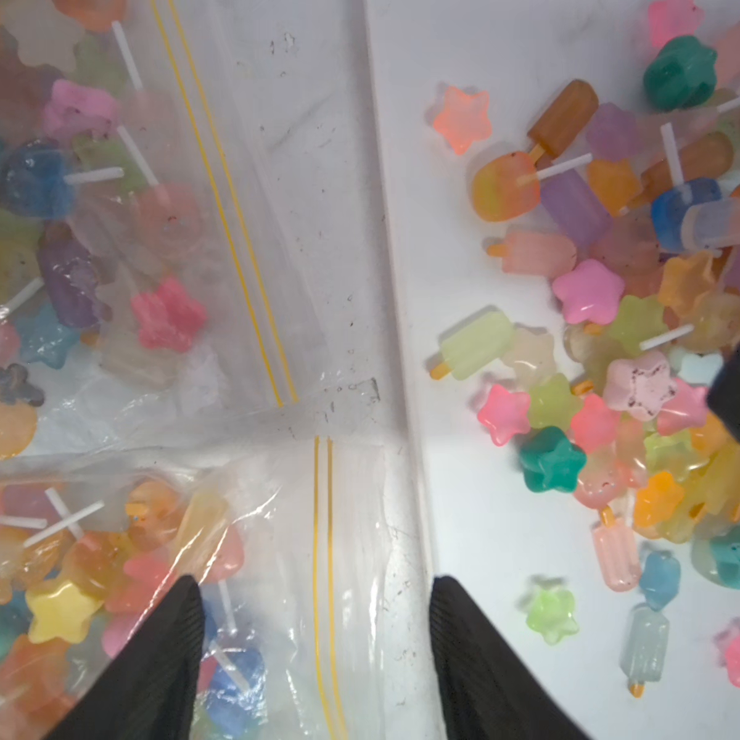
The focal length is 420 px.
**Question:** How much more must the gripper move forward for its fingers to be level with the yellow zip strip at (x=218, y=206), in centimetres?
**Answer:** 9.0

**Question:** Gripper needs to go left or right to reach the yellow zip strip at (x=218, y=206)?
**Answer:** left

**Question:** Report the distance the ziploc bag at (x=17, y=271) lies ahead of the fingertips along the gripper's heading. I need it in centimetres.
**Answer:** 7.1

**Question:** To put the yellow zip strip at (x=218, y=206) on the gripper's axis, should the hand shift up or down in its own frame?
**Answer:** up

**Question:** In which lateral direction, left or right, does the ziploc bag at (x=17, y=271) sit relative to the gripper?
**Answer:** left

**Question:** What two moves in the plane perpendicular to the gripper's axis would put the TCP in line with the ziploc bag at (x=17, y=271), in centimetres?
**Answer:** 9.9 to the left and 5.3 up

